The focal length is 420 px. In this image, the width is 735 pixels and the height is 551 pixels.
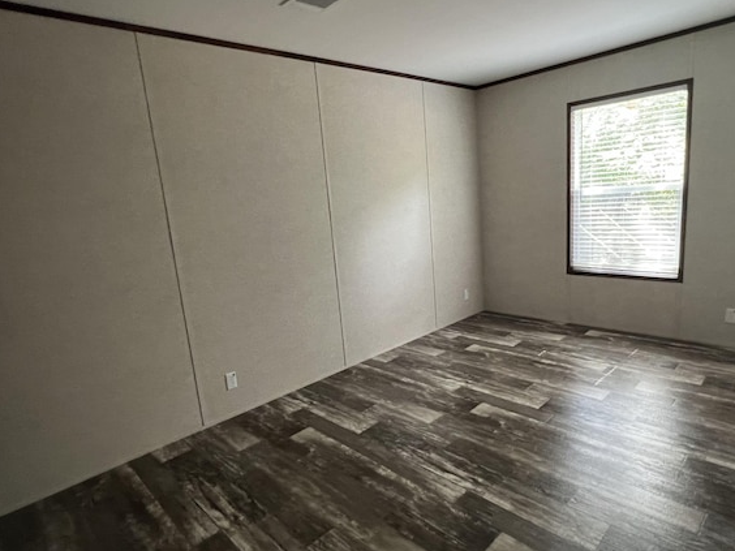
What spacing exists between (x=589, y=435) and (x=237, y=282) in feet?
8.48

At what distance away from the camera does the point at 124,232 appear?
2631 millimetres

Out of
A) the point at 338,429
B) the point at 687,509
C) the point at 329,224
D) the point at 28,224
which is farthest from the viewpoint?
the point at 329,224

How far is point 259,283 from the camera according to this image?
3.26m

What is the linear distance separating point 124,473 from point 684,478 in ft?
10.4

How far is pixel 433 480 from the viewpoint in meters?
2.25

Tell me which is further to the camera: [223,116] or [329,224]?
[329,224]

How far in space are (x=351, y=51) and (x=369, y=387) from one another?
271 cm

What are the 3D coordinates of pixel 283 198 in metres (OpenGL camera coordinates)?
(-0.66, 0.61, -3.35)

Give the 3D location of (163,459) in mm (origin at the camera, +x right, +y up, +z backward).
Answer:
(-1302, -1177, -2704)

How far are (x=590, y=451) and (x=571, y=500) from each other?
1.56 feet

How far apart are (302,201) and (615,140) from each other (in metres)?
3.04

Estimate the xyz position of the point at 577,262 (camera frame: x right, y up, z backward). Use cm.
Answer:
(229, 14, -446)

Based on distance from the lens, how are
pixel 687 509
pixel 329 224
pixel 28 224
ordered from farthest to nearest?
1. pixel 329 224
2. pixel 28 224
3. pixel 687 509

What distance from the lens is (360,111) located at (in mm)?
3816

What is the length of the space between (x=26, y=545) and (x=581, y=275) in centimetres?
479

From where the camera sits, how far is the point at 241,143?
3099mm

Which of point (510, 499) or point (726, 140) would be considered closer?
point (510, 499)

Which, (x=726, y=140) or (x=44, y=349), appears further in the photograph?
(x=726, y=140)

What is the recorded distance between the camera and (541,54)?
3.76 metres

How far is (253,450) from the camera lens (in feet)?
8.89

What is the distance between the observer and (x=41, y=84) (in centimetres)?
234

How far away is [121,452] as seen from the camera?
269 cm
